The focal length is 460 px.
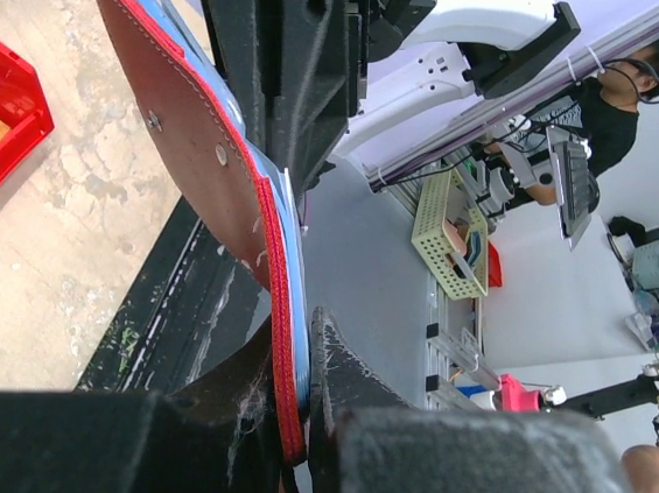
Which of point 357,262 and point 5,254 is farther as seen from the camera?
point 357,262

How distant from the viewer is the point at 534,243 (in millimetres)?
3356

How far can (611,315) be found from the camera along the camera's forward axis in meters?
2.655

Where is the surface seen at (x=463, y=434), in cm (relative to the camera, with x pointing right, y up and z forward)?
(0.9, -1.3, 3.2)

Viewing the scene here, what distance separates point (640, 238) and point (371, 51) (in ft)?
10.804

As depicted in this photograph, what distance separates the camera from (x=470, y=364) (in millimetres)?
962

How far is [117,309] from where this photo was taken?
45.3 centimetres

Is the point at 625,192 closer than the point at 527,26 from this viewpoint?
No

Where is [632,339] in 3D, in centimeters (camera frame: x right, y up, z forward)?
(168.4, -51.8, 250.1)

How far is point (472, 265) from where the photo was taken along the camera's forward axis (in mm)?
1016

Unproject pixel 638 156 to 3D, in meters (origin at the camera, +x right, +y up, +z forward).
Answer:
(1.783, 0.518, 2.585)

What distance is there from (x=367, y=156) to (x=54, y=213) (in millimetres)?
635

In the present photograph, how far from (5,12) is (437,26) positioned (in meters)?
0.453

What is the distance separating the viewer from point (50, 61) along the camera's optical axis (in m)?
0.494

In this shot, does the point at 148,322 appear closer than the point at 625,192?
Yes

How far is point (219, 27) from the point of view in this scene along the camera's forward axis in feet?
0.518

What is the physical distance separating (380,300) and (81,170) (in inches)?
20.72

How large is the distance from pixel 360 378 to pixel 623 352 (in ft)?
9.693

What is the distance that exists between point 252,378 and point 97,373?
1.297 ft

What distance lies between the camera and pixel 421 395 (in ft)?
2.647

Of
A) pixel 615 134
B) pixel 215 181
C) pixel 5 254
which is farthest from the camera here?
pixel 615 134

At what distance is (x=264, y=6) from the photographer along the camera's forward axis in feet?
0.529

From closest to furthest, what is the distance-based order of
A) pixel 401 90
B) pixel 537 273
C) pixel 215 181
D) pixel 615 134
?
pixel 215 181, pixel 401 90, pixel 615 134, pixel 537 273
